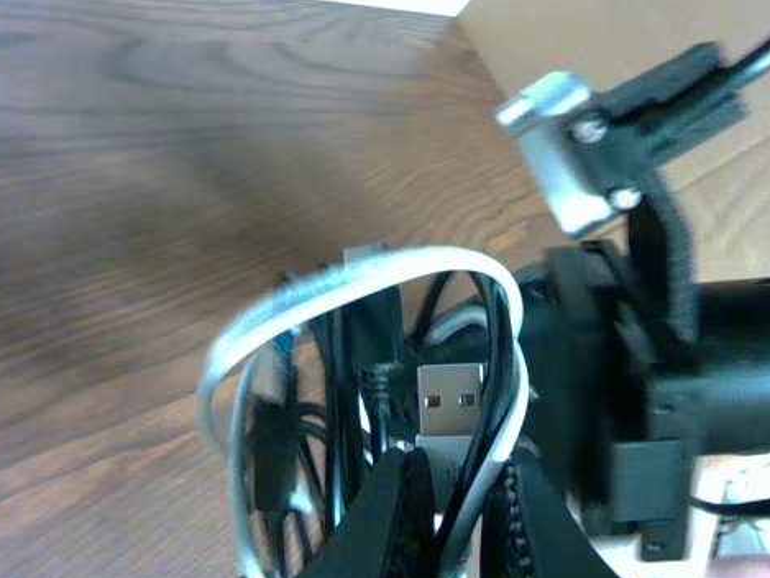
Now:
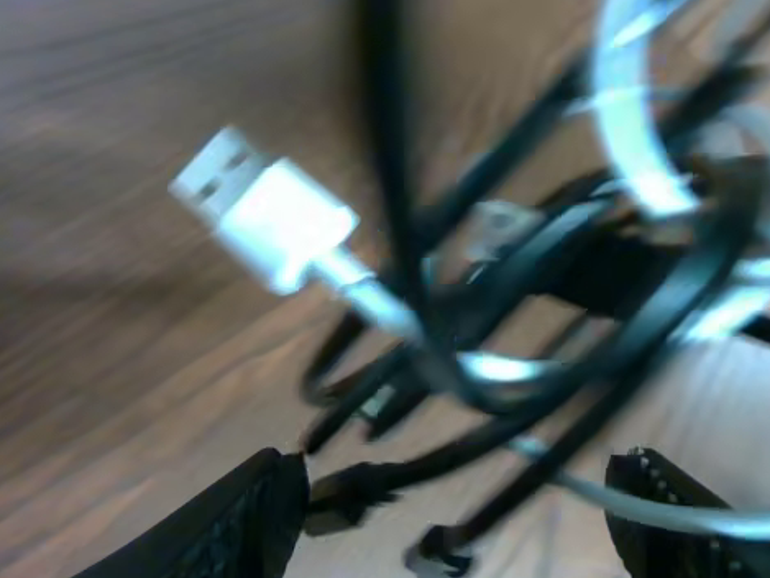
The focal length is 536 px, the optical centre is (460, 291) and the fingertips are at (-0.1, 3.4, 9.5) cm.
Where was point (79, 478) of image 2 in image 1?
out of view
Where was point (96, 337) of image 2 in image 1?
out of view
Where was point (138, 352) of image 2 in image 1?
[16, 420]
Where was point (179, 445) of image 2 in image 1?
[23, 528]
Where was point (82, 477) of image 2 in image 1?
out of view
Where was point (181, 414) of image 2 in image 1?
[38, 494]
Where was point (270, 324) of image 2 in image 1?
[159, 418]
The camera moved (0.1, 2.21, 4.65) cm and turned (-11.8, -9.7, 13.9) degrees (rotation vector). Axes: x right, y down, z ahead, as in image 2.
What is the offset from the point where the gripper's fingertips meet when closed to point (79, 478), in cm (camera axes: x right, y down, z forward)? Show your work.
Match in image 1: out of view, so can't triangulate
Depth by eye: about 23.3 cm
Right of the camera: about -16.8 cm
Down from the camera: about 8.3 cm
Offset = (right, down, depth) - fingertips = (-16.8, 8.3, 23.3) - (-0.1, 3.4, 9.5) = (-16.7, 4.9, 13.8) cm
Between the fingers? no
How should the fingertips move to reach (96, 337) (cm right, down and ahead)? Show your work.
Match in image 1: out of view, so can't triangulate
Depth by eye: about 25.9 cm
Right of the camera: about -17.9 cm
Down from the camera: about 2.3 cm
Offset = (right, down, depth) - fingertips = (-17.9, 2.3, 25.9) - (-0.1, 3.4, 9.5) = (-17.8, -1.1, 16.4) cm
Between the fingers? no
